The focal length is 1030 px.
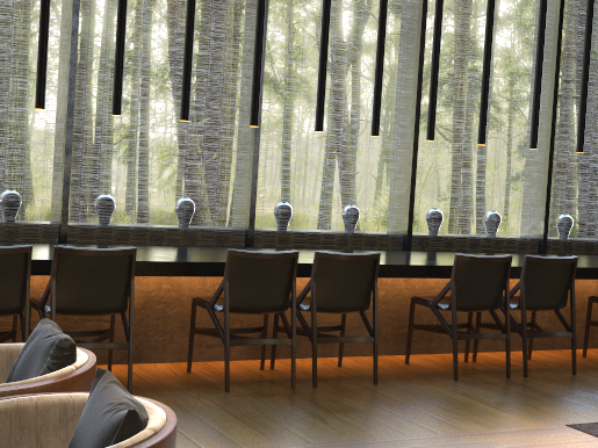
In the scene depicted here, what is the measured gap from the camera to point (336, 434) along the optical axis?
5.19m

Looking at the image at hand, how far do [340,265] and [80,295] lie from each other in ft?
5.26

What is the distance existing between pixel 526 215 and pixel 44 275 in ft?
16.6

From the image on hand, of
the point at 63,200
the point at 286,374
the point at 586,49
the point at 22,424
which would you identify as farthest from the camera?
the point at 586,49

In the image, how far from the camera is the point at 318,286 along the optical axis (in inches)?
249

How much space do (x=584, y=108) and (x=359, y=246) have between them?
2.17 metres

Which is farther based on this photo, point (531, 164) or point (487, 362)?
point (531, 164)

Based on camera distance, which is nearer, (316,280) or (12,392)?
(12,392)

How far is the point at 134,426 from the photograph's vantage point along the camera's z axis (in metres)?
2.83

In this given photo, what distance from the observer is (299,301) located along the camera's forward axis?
6427 mm

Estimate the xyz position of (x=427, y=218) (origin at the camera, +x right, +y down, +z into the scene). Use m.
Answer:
(1.15, -0.05, 9.16)

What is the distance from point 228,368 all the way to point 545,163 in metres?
4.70

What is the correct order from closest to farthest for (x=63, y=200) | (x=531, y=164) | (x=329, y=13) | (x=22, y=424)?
(x=22, y=424) < (x=329, y=13) < (x=63, y=200) < (x=531, y=164)

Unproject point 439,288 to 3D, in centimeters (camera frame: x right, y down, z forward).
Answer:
(104, 48, 763)

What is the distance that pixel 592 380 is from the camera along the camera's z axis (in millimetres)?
7020

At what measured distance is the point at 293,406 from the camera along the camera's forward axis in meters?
5.72

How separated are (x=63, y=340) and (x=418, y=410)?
109 inches

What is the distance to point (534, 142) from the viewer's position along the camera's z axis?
26.0ft

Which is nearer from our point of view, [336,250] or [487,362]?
[487,362]

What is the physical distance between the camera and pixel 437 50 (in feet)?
24.5

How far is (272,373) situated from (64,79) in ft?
8.87

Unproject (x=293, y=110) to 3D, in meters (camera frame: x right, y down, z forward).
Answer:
(-0.13, -2.50, 22.69)

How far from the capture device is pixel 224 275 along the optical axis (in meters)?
6.04
